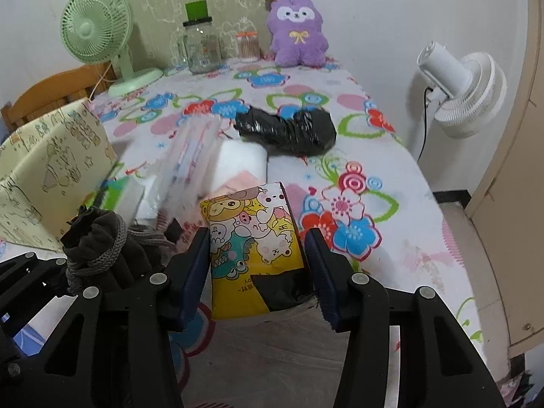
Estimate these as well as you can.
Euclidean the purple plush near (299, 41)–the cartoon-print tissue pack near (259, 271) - 20.0 in
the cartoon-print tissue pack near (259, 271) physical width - 1.7 in
